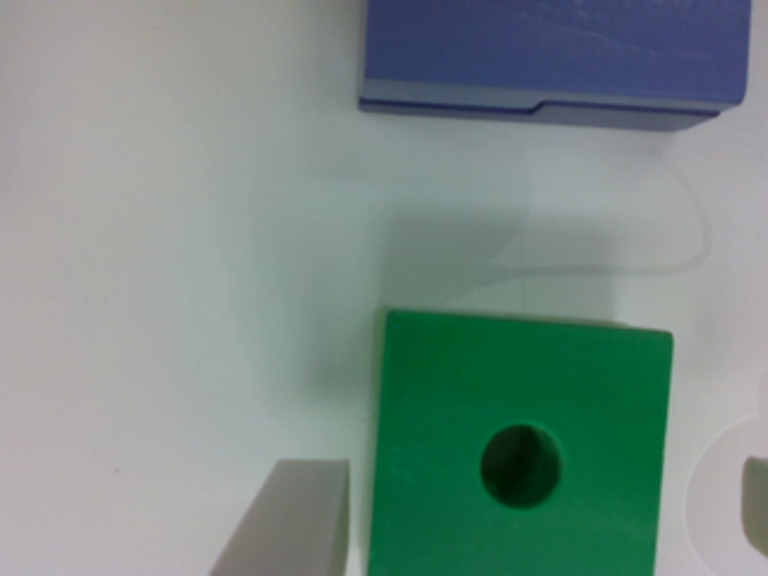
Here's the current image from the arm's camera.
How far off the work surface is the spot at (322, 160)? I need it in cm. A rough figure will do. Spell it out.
Zero centimetres

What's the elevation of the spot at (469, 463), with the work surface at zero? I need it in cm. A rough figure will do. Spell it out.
Three centimetres

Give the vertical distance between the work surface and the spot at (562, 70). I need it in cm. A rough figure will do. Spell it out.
Three centimetres

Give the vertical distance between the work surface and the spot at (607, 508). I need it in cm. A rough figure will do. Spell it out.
Three centimetres

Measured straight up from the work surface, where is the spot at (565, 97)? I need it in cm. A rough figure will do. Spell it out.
Two centimetres

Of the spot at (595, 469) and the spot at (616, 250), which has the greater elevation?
The spot at (595, 469)

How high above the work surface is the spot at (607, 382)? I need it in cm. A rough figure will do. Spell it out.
Three centimetres

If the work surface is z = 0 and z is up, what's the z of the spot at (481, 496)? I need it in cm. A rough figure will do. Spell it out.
Three centimetres

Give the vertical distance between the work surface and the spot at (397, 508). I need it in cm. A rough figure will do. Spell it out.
Three centimetres

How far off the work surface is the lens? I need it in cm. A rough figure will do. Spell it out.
Seventeen centimetres

